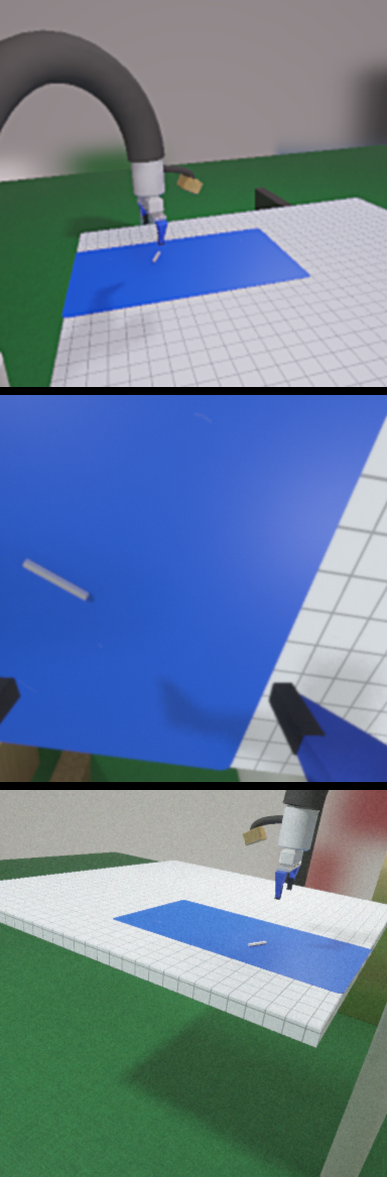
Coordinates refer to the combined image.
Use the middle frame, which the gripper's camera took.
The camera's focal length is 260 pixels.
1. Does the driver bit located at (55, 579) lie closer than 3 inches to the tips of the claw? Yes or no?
No.
